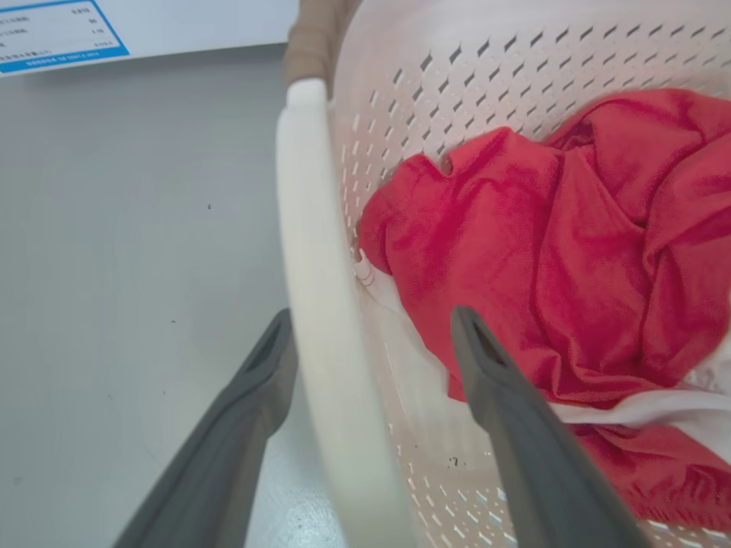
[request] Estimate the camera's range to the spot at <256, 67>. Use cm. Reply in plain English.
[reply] From the lens, the spot at <256, 67> is about 23.9cm away.
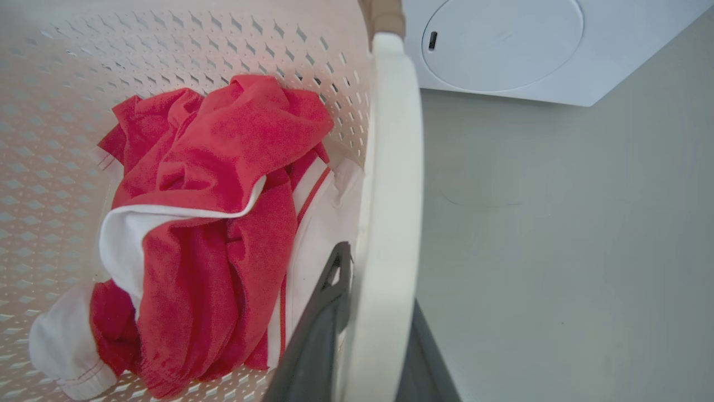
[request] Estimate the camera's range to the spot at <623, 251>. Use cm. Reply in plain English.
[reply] From the lens, the spot at <623, 251> is about 19.2cm away.
